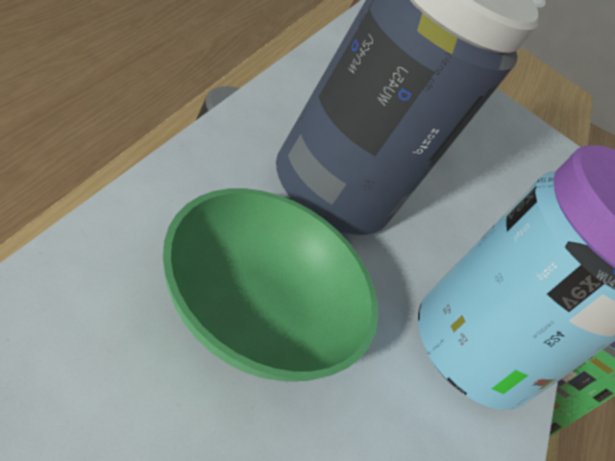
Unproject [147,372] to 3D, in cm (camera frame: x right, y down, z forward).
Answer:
(-5.8, 5.1, 24.0)

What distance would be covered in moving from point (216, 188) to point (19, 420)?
0.473ft

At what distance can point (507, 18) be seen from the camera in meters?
0.254

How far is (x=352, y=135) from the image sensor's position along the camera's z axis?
0.295m

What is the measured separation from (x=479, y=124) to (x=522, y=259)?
10.00 inches

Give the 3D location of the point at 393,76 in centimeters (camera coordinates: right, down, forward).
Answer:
(3.5, -6.4, 27.2)

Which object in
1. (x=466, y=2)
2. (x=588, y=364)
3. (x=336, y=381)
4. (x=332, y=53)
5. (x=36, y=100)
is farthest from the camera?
(x=36, y=100)

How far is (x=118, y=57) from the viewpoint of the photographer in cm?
231.2

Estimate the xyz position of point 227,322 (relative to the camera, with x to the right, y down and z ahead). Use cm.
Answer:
(-3.2, 3.7, 26.5)

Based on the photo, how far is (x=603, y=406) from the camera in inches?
88.73

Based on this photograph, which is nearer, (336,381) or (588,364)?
(336,381)

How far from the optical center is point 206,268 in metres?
0.277

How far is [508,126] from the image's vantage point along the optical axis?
0.513 meters

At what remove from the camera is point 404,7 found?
0.860ft

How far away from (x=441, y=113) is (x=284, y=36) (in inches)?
31.92

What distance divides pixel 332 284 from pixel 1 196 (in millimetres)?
1639

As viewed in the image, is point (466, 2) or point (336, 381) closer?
point (466, 2)

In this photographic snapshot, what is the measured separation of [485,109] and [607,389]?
0.288 m

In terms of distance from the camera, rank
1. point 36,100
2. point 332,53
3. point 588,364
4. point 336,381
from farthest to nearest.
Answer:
point 36,100
point 588,364
point 332,53
point 336,381

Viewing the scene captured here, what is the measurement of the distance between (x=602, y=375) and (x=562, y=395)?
47 millimetres

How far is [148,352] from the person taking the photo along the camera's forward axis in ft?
0.803

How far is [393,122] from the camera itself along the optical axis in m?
0.284
